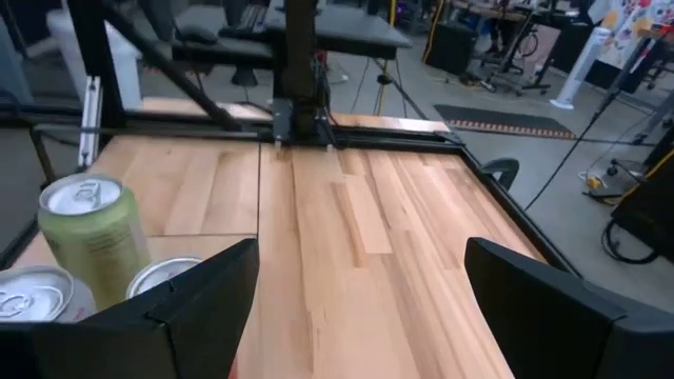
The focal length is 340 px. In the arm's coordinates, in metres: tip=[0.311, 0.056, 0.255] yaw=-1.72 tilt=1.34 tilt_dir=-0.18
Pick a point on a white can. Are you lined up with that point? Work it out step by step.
White can: at (162, 270)
Going straight down, the gripper lands: below the picture
Gap right in the picture ≈ -0.108 m
Gap up in the picture ≈ 0.070 m
Picture right, in the arm's axes = (cos(yaw), sin(yaw)) = (cos(-1.72), sin(-1.72)) = (-0.149, -0.989)
Picture up, in the arm's axes = (-sin(yaw), cos(yaw)) = (0.989, -0.149)
Move = gap right × picture right + gap up × picture up = -0.108 × (-0.149, -0.989) + 0.070 × (0.989, -0.149) = (0.085, 0.096) m
Goal = tip + move = (0.311, 0.056) + (0.085, 0.096) = (0.396, 0.152) m
Length of the move = √(0.085² + 0.096²) = 0.128 m
Lined up (within 0.02 m)? 0.128 ≥ 0.02, so no
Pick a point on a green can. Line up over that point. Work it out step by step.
Green can: at (87, 215)
Going straight down, the gripper lands: below the picture
Gap right in the picture ≈ -0.180 m
Gap up in the picture ≈ 0.115 m
Picture right, in the arm's axes = (cos(yaw), sin(yaw)) = (cos(-1.72), sin(-1.72)) = (-0.149, -0.989)
Picture up, in the arm's axes = (-sin(yaw), cos(yaw)) = (0.989, -0.149)
Move = gap right × picture right + gap up × picture up = -0.180 × (-0.149, -0.989) + 0.115 × (0.989, -0.149) = (0.141, 0.161) m
Goal = tip + move = (0.311, 0.056) + (0.141, 0.161) = (0.452, 0.217) m
Length of the move = √(0.141² + 0.161²) = 0.214 m
Lined up already (within 0.02 m)? 0.214 ≥ 0.02, so no
